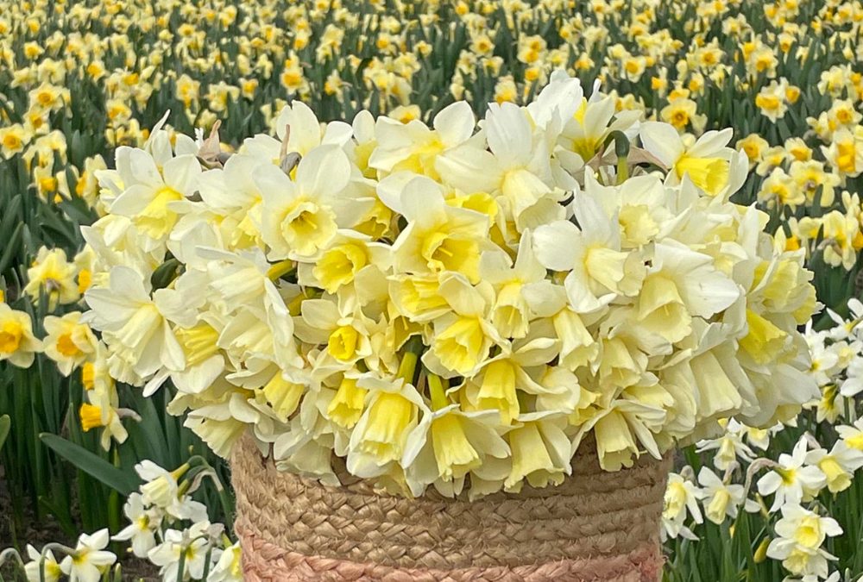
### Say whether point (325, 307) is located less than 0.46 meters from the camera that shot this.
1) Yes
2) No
2

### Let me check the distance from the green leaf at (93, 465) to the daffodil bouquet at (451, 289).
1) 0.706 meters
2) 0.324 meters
1

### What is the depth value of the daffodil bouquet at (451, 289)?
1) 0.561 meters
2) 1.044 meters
2

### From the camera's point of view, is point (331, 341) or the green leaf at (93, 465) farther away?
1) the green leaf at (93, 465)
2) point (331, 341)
1

